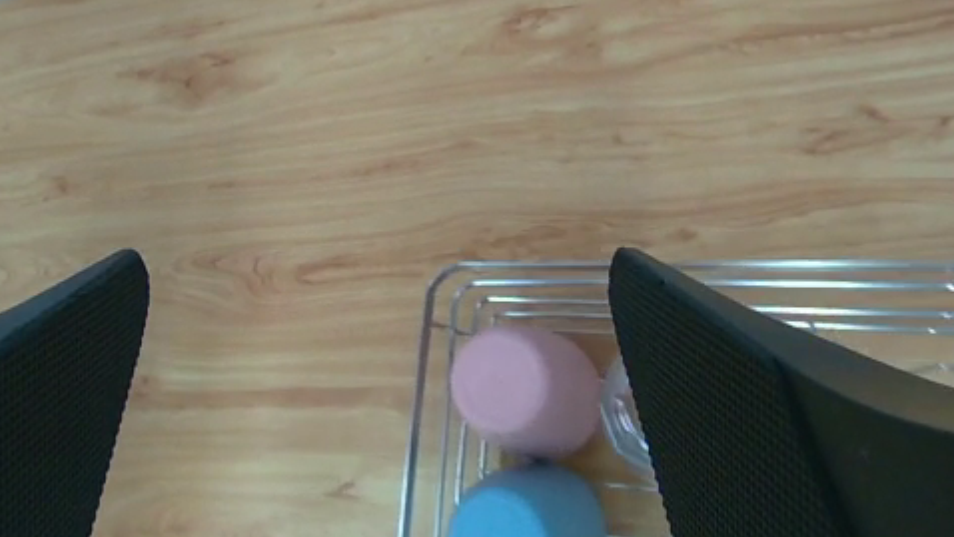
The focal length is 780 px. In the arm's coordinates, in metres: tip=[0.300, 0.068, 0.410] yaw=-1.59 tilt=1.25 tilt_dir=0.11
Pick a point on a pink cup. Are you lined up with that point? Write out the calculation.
Pink cup: pixel (523, 386)
Spot straight below the gripper: (585, 390)
Error right in the image ≈ -0.026 m
Error up in the image ≈ 0.001 m
Image right, in the arm's axes = (cos(yaw), sin(yaw)) = (cos(-1.59), sin(-1.59)) = (-0.019, -1.000)
Image up, in the arm's axes = (-sin(yaw), cos(yaw)) = (1.000, -0.019)
Move = error right × image right + error up × image up = -0.026 × (-0.019, -1.000) + 0.001 × (1.000, -0.019) = (0.001, 0.026) m
Goal = tip + move = (0.300, 0.068) + (0.001, 0.026) = (0.301, 0.094) m
Distance to move = √(0.001² + 0.026²) = 0.026 m
Lined up (within 0.02 m)? 0.026 ≥ 0.02, so no
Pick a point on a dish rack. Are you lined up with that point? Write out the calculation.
Dish rack: pixel (945, 322)
Spot straight below the gripper: (585, 390)
Error right in the image ≈ 0.197 m
Error up in the image ≈ 0.039 m
Image right, in the arm's axes = (cos(yaw), sin(yaw)) = (cos(-1.59), sin(-1.59)) = (-0.019, -1.000)
Image up, in the arm's axes = (-sin(yaw), cos(yaw)) = (1.000, -0.019)
Move = error right × image right + error up × image up = 0.197 × (-0.019, -1.000) + 0.039 × (1.000, -0.019) = (0.035, -0.198) m
Goal = tip + move = (0.300, 0.068) + (0.035, -0.198) = (0.335, -0.130) m
Distance to move = √(0.035² + (-0.198)²) = 0.201 m
Lined up (within 0.02 m)? 0.201 ≥ 0.02, so no
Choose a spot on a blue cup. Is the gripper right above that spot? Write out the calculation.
Blue cup: pixel (527, 528)
Spot straight below the gripper: (585, 390)
Error right in the image ≈ -0.028 m
Error up in the image ≈ -0.066 m
Image right, in the arm's axes = (cos(yaw), sin(yaw)) = (cos(-1.59), sin(-1.59)) = (-0.019, -1.000)
Image up, in the arm's axes = (-sin(yaw), cos(yaw)) = (1.000, -0.019)
Move = error right × image right + error up × image up = -0.028 × (-0.019, -1.000) + (-0.066) × (1.000, -0.019) = (-0.065, 0.029) m
Goal = tip + move = (0.300, 0.068) + (-0.065, 0.029) = (0.235, 0.097) m
Distance to move = √((-0.065)² + 0.029²) = 0.071 m
Lined up (within 0.02 m)? 0.071 ≥ 0.02, so no
